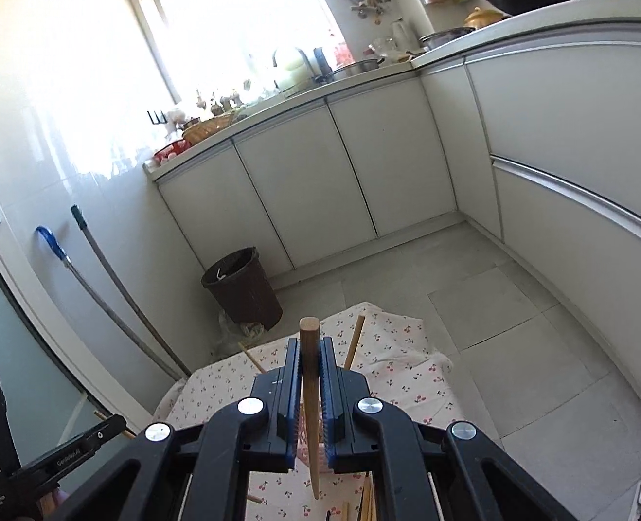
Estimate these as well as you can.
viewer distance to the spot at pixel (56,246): 53.0 cm
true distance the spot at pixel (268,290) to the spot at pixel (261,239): 24.6 cm
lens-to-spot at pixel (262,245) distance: 129.8 cm
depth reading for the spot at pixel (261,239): 128.4 cm
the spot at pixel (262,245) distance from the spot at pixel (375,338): 85.6 cm
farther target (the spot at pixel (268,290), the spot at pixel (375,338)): the spot at pixel (268,290)
